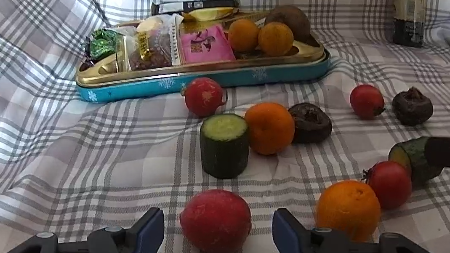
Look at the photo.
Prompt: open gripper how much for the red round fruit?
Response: 3.9 centimeters.

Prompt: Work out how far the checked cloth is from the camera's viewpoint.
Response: 28.0 centimeters.

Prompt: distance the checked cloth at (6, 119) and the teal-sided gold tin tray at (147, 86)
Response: 16.1 centimeters.

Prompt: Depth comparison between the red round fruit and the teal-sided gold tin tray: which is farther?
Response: The teal-sided gold tin tray.

